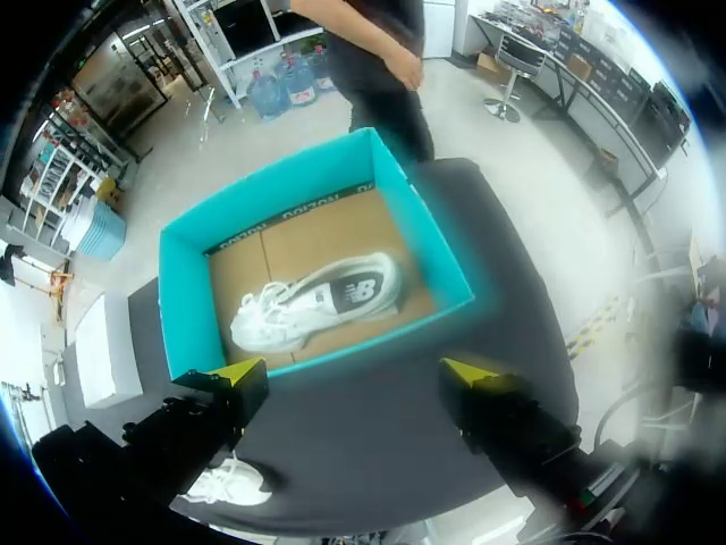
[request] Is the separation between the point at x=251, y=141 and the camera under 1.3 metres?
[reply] Nope.
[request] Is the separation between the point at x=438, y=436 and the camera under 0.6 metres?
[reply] Yep.
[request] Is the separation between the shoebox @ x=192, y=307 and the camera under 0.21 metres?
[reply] Nope.
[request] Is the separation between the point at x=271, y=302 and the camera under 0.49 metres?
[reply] Yep.
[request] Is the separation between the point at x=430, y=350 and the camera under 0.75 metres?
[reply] Yep.
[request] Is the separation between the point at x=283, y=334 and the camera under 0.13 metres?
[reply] Nope.
